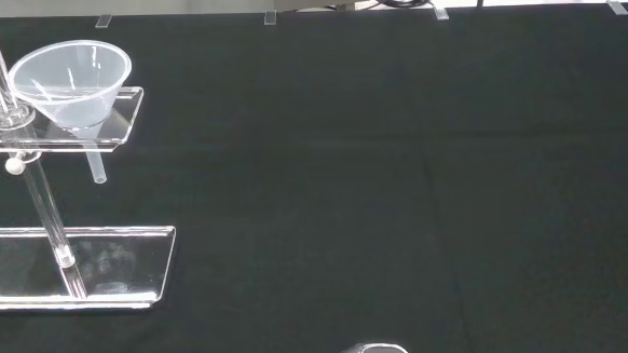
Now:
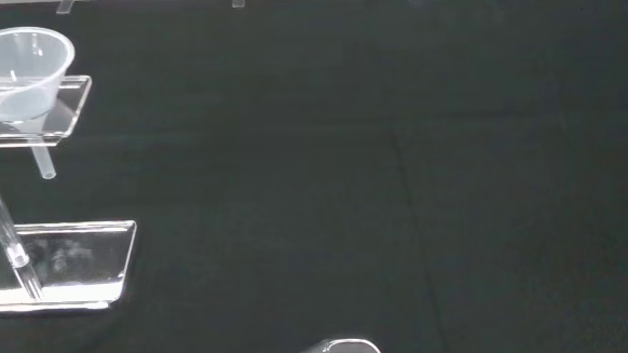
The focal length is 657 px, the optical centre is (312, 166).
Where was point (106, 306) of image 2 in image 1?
[148, 306]
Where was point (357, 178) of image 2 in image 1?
[387, 191]
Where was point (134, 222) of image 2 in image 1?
[174, 228]
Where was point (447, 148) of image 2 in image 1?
[474, 164]
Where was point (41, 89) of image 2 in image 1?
[100, 98]
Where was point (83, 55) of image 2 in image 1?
hidden
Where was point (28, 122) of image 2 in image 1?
[85, 129]
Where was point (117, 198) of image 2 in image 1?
[156, 204]
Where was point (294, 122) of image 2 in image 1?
[325, 136]
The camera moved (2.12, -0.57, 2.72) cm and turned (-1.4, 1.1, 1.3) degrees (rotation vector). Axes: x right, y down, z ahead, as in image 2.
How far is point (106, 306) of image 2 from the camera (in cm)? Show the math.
Same point in image 1: (148, 306)
Lens distortion: small
Without the rotation = (148, 306) rotated by (1.4, -1.1, -1.3) degrees = (138, 294)
Disparity in x = 138 - 106 = 32 px
Pixels from centre = 138 - 312 = -174 px
Depth = (focal length × move right - pixels from centre × move ahead) / disparity = (657 × 2.12 - (-174) × 2.72) / 32 = (1392.84 - (-473.28)) / 32 = 1866.12 / 32 = 58.3 cm
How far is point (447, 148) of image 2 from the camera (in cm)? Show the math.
Same point in image 1: (474, 164)
Lens distortion: small
Without the rotation = (474, 164) rotated by (1.4, -1.1, -1.3) degrees = (460, 144)
Disparity in x = 460 - 447 = 13 px
Pixels from centre = 460 - 312 = 148 px
Depth = (focal length × move right - pixels from centre × move ahead) / disparity = (657 × 2.12 - 148 × 2.72) / 13 = (1392.84 - 402.56) / 13 = 990.28 / 13 = 76.2 cm
